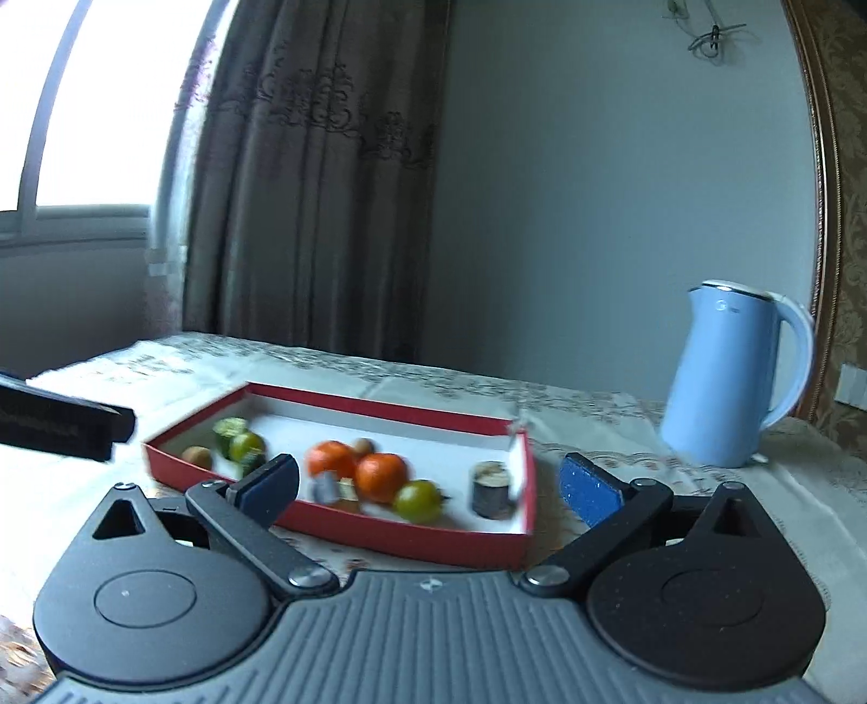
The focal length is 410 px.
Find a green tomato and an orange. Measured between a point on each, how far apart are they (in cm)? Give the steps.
Green tomato: pixel (420, 500), depth: about 28.3 cm
Orange: pixel (380, 473), depth: about 30.4 cm
Gap in the image plane: about 3.4 cm
Depth gap = 30.4 - 28.3 = 2.1 cm
Distance = sqrt(gap in the image plane^2 + depth gap^2) = sqrt(3.4^2 + 2.1^2) = 4.0 cm
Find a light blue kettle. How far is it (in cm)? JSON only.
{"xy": [718, 414], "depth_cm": 41.3}
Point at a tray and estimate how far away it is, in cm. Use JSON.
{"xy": [440, 443], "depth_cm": 42.1}
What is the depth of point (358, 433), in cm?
42.6
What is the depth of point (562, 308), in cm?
115.3
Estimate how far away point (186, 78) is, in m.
0.672
